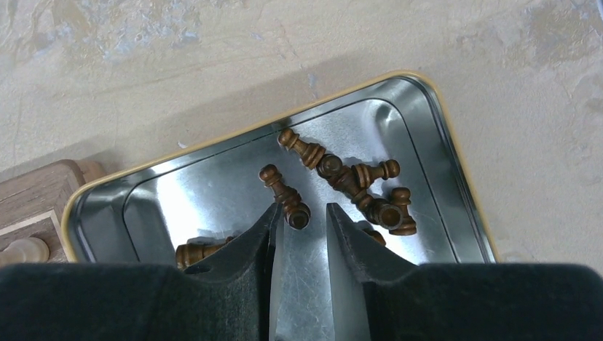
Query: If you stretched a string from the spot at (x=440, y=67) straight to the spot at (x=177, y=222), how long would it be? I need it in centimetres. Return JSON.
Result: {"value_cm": 19.2}
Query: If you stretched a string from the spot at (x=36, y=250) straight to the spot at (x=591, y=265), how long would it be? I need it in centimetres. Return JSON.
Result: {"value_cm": 33.1}
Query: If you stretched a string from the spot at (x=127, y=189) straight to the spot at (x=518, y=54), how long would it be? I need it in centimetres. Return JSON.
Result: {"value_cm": 26.0}
